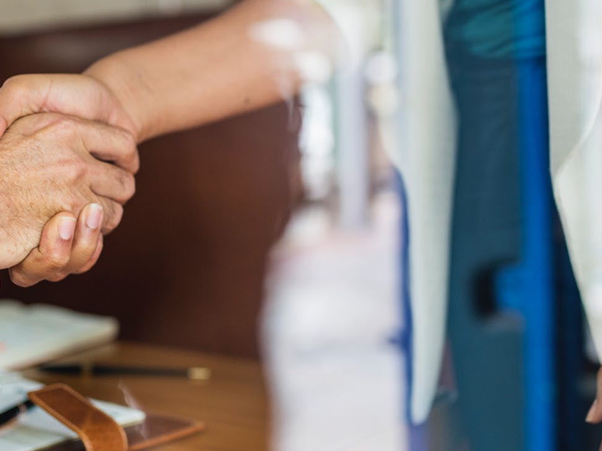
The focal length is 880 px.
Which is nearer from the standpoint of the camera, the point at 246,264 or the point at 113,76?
the point at 113,76

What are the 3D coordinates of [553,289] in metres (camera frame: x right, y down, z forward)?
(0.19, 0.05, 0.69)

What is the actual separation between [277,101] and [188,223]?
0.76 ft

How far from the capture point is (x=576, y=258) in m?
0.66

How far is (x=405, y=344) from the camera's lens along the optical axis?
85 centimetres

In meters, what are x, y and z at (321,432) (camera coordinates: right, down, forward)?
(0.02, 0.17, 0.75)

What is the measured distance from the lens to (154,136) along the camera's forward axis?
84 cm

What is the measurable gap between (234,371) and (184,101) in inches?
11.9

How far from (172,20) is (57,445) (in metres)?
0.54

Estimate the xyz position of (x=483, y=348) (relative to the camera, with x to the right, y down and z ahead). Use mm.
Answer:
(156, 105, 777)

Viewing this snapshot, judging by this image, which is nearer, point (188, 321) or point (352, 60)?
point (352, 60)

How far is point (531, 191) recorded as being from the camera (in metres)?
0.68

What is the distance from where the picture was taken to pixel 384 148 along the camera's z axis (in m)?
0.83

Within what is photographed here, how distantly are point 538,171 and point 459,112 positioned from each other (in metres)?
0.12

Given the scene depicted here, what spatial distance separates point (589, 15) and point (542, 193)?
135 mm

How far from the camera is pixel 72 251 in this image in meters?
0.71

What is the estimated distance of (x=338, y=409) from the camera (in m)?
0.82

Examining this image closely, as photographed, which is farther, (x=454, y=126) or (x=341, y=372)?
(x=341, y=372)

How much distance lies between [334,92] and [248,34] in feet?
0.35

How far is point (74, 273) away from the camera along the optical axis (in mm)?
751

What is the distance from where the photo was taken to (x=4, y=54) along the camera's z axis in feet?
4.11
